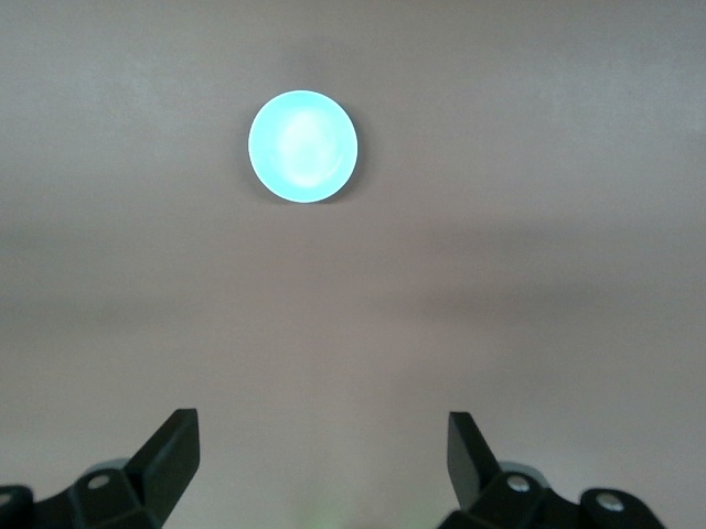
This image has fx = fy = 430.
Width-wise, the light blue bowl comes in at twelve centimetres.
